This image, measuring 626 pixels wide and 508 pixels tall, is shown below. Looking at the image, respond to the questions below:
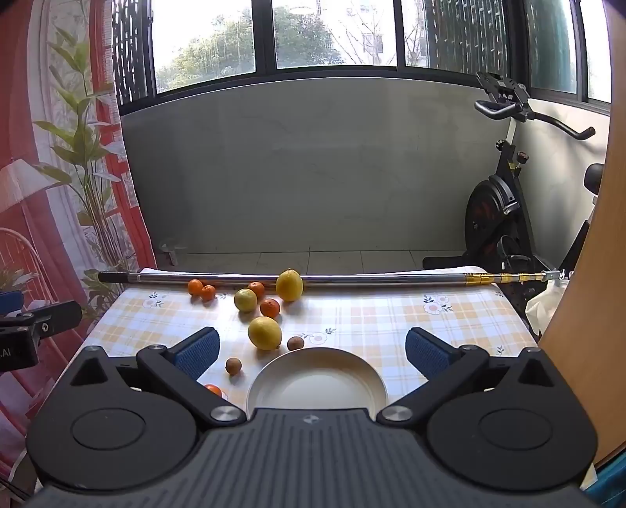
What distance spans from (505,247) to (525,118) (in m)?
0.56

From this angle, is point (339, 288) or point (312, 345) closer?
point (312, 345)

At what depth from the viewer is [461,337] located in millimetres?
473

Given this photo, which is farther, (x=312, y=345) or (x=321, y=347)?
(x=312, y=345)

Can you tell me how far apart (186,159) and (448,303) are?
60.42 inches

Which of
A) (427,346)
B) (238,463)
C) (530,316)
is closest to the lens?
(238,463)

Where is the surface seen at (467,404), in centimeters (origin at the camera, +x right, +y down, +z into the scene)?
(3.6, 3.3, 5.4)

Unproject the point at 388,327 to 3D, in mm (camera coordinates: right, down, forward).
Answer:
(144, 130, 519)

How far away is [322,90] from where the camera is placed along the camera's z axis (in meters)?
1.28

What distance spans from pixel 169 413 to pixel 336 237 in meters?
1.66

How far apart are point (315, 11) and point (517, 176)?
4.324 feet

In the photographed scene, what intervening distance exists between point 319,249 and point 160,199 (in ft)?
3.45

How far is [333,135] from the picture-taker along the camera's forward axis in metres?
1.39

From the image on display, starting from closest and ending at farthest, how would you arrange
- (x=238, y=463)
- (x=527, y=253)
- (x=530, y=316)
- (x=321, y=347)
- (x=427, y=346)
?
(x=238, y=463) → (x=427, y=346) → (x=321, y=347) → (x=530, y=316) → (x=527, y=253)

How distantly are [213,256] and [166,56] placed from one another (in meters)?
1.34

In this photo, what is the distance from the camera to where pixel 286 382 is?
426 mm

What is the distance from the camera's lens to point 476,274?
1.944 feet

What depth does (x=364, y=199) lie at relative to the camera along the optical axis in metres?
1.56

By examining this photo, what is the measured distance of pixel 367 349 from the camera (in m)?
0.48

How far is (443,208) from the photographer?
5.025ft

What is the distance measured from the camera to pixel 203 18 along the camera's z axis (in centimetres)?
119.6

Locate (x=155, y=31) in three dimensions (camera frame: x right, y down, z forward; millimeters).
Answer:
(-976, -1421, 1218)

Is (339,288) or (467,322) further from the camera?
(339,288)
